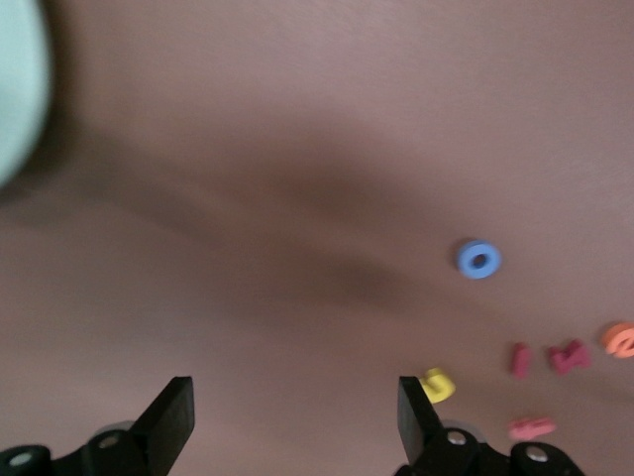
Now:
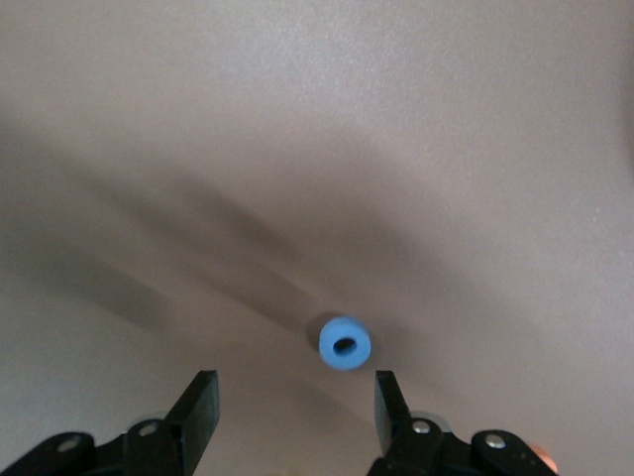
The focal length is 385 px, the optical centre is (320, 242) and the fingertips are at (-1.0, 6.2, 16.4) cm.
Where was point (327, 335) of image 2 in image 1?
[465, 253]
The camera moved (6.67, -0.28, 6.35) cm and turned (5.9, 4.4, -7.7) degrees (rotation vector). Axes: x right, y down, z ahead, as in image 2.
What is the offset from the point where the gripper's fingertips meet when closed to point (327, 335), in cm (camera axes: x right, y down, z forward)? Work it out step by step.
Match in image 1: (465, 253)
Lens distortion: small
Without the rotation = (465, 253) rotated by (-5.9, -4.4, 7.7) degrees = (428, 309)
Parallax in x = 428 − 327 = 101 px
Pixels from centre = 428 − 320 = 108 px
Depth = (focal length × move right − pixels from centre × move ahead) / parallax = (385 × 6.67 − 108 × 6.35) / 101 = (2567.95 − 685.8) / 101 = 1882.15 / 101 = 18.6 cm
Right of the camera = (x − centre x) × depth / focal length = (327 − 320) × 18.6 / 385 = 0.3 cm
Down from the camera = (y − centre y) × depth / focal length = (335 − 242) × 18.6 / 385 = 4.5 cm
From the fingertips = (right, down, depth) − fingertips = (0.3, 4.5, 18.6) − (-1.0, 6.2, 16.4) = (1.3, -1.7, 2.2) cm
Between the fingers? no
